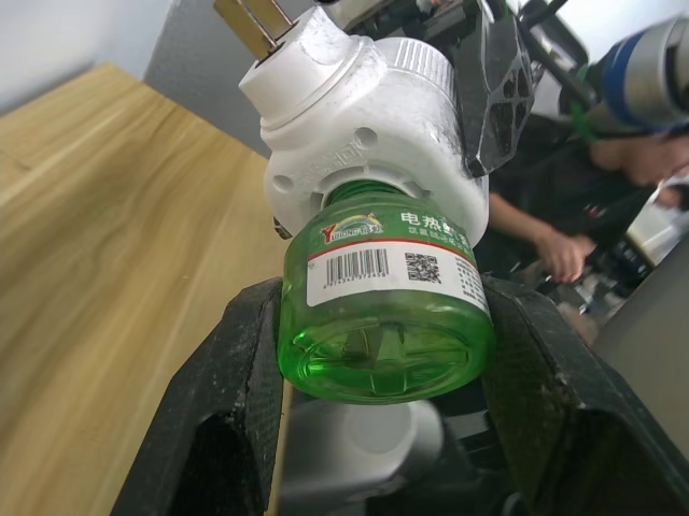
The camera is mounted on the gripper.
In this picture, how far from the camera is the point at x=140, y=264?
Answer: Approx. 30.3 cm
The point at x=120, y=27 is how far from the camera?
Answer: Approx. 46.2 cm
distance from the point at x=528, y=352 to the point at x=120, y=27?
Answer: Approx. 54.8 cm
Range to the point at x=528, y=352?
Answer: Approx. 6.7 cm
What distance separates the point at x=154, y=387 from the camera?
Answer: Approx. 25.0 cm
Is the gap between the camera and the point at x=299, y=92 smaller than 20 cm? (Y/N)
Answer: Y
